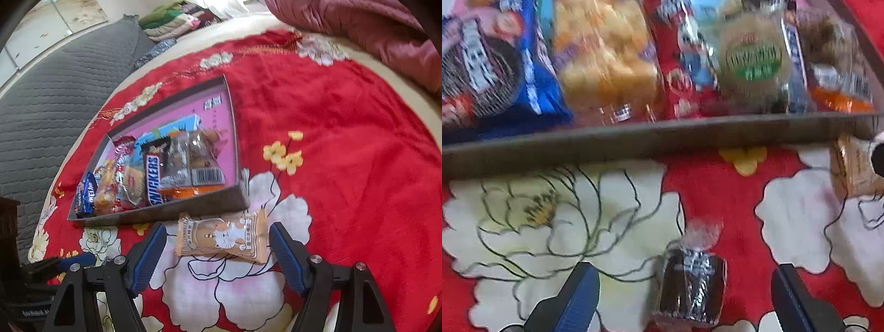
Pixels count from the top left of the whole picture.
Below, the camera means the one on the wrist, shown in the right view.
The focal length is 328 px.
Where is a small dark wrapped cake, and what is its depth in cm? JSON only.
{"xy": [689, 289], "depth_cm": 11.9}
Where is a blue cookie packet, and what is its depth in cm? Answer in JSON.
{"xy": [483, 69], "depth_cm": 10.2}
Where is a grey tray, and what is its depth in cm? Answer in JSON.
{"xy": [643, 142], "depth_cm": 13.3}
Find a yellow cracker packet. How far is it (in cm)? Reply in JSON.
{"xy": [600, 43], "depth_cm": 13.2}
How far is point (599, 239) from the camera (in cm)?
13.2
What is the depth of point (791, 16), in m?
0.168
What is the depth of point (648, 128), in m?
0.123
